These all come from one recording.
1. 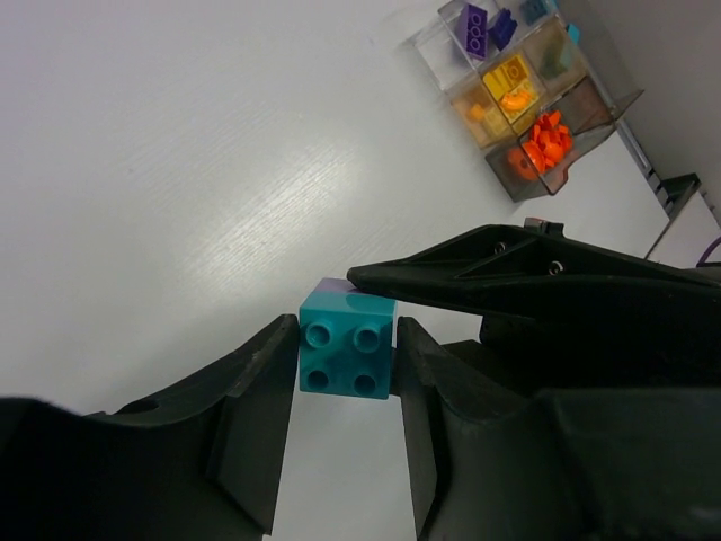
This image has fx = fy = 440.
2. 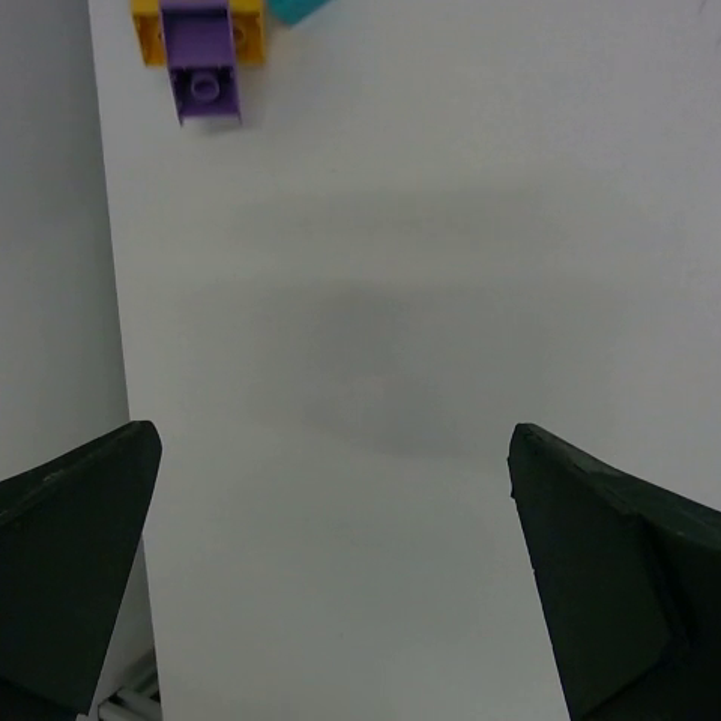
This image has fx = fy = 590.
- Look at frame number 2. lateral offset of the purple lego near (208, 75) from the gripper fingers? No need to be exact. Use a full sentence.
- Compared with the fingertips, the purple lego near (208, 75) sits off to the side by 0.06 m left.
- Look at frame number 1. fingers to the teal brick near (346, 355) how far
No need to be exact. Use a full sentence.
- Measured at the fingertips, my distance to the teal brick near (346, 355) is 0.01 m.
